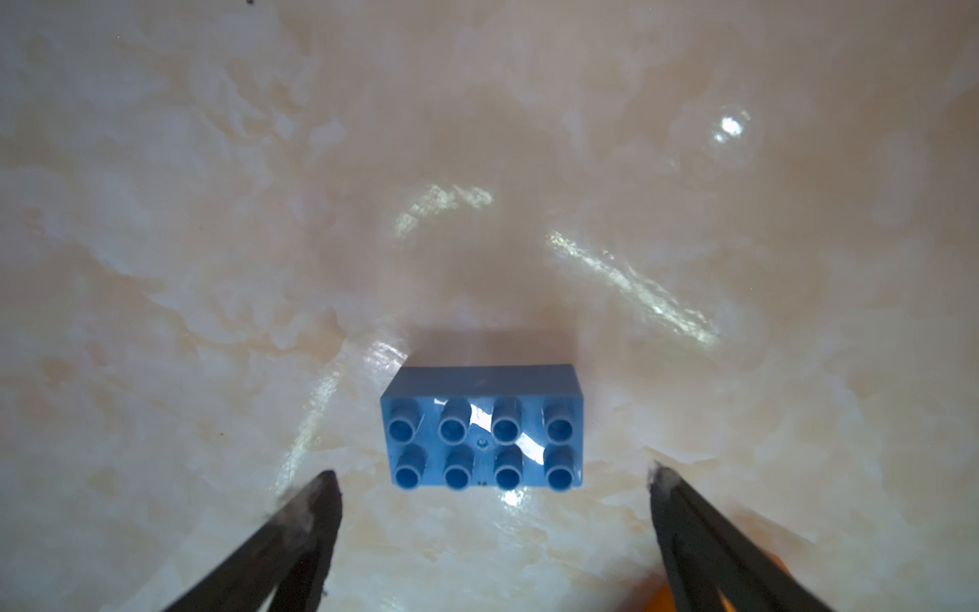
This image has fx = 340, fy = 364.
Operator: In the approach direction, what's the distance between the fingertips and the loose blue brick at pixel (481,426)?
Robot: 0.014 m
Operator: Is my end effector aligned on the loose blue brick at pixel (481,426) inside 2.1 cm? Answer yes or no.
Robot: yes
